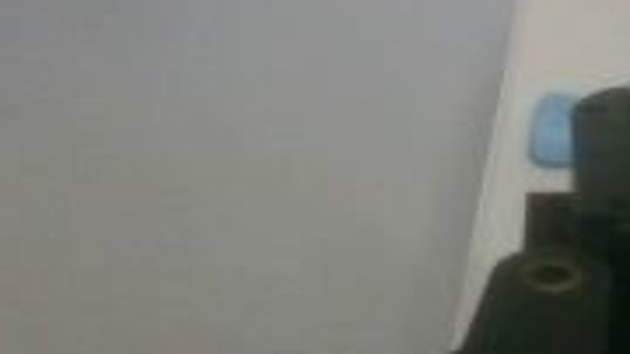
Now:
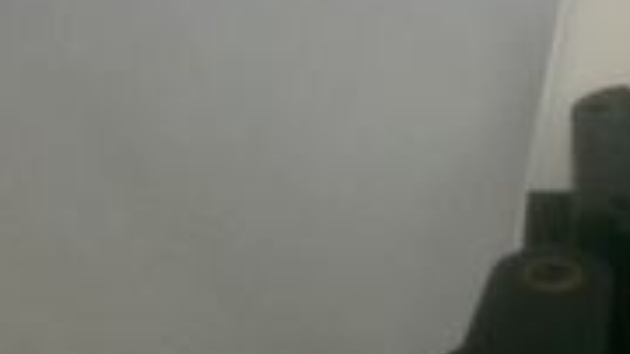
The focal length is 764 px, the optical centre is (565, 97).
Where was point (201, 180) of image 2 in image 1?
[276, 147]
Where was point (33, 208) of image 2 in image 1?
[156, 173]
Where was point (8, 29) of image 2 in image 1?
[137, 60]
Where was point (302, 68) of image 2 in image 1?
[346, 72]
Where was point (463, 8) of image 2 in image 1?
[456, 29]
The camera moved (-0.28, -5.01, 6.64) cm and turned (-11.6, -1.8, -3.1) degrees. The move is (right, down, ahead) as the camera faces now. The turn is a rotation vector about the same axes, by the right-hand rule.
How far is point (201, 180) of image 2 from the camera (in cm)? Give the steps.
In image 1: (276, 147)
Lens distortion: small
Without the rotation = (276, 147) rotated by (11.6, 1.8, 3.1) degrees = (303, -23)
Shift in y = -23 - 180 = -203 px
Pixels from centre = -23 - 97 = -120 px
Depth = (focal length × move down - pixels from centre × move ahead) / shift = (764 × (-5.01) - (-120) × 6.64) / (-203) = (-3827.64 - (-796.8)) / (-203) = -3030.84 / (-203) = 14.9 cm
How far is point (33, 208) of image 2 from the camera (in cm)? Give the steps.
In image 1: (156, 173)
Lens distortion: too large to triangulate
Estimated depth ≈ 14.9 cm
